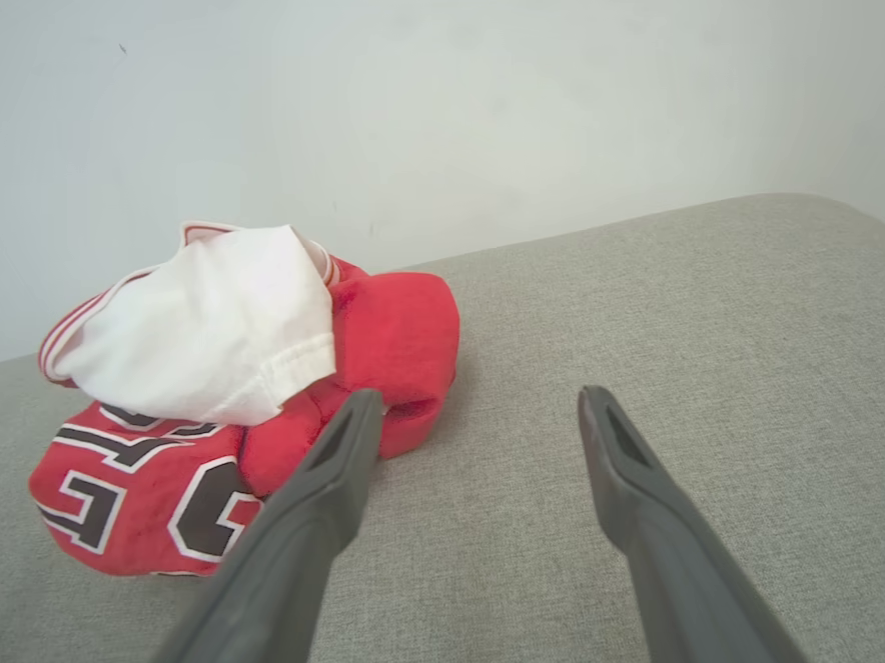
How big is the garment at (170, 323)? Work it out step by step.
Actual size: about 12.0 cm
Edge pixels: (75, 322), (332, 327)
Apparent size = sqrt((332 - 75)^2 + (327 - 322)^2) = 257 px
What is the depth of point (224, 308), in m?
0.21
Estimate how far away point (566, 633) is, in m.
0.19
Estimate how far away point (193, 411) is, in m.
0.20
